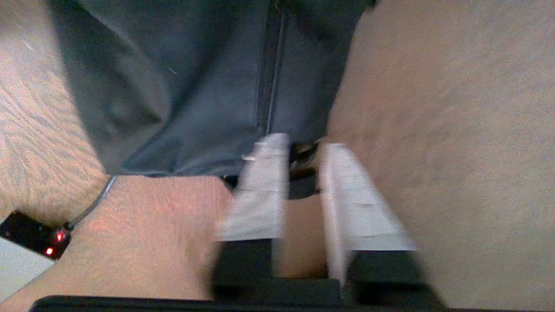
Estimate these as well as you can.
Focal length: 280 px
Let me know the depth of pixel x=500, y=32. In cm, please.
Pixel x=500, y=32 sits about 45.8 cm away.
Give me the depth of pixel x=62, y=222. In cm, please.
49.7 cm.
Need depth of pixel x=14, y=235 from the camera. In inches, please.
About 17.9 in.
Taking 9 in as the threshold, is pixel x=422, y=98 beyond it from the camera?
yes
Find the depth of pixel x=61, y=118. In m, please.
The depth is 0.402 m.
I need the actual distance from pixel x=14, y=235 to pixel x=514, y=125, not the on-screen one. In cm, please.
Estimated: 93.5 cm.
